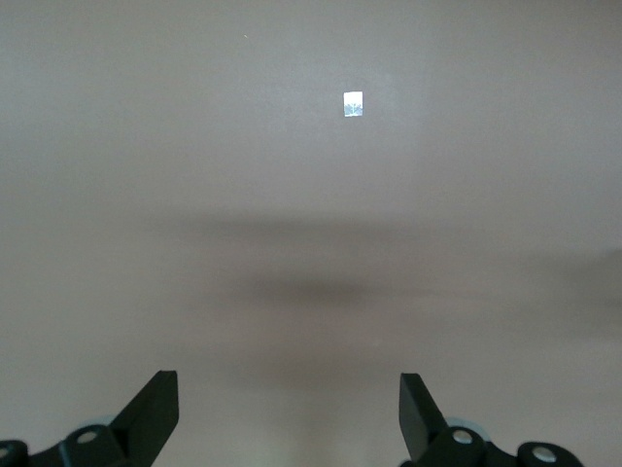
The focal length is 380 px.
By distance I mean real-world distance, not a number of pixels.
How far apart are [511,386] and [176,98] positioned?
658mm

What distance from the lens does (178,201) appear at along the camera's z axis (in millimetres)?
535

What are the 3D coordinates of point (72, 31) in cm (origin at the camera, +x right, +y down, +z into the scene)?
(-31.4, -26.8, 48.6)

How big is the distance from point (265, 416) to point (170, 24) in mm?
593

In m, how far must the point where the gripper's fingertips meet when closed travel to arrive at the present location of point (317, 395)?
0.48

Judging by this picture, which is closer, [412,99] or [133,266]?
[412,99]

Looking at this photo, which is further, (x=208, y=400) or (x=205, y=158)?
(x=208, y=400)

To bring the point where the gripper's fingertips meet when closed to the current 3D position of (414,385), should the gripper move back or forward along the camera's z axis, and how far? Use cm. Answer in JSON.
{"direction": "back", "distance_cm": 2.9}

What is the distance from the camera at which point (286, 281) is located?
559mm

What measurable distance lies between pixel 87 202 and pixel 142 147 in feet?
0.38

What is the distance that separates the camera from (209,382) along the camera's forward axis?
0.60 meters

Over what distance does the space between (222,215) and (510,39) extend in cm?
44.6

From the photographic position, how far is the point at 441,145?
50.9 centimetres

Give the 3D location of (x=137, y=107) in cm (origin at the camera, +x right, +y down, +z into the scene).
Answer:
(-23.9, -17.6, 50.7)

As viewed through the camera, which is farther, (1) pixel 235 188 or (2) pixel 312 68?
(1) pixel 235 188

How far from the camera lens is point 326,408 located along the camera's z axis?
0.61 meters

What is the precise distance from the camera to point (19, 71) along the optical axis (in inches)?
19.63

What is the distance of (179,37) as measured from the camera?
485mm

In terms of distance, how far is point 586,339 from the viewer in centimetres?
56.9

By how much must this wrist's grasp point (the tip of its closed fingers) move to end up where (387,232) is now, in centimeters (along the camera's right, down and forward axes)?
(11.5, -7.0, 37.4)

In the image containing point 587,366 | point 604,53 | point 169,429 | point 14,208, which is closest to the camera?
point 169,429

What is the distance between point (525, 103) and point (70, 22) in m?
0.60

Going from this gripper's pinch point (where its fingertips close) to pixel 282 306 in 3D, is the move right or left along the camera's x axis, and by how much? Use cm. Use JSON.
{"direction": "left", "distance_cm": 3.7}

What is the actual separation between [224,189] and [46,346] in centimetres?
39.0

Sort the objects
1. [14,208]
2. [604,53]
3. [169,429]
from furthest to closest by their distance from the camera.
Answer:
[14,208], [604,53], [169,429]

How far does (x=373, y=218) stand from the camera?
0.53 metres

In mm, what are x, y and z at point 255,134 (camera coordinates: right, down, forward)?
(-80, -140, 511)
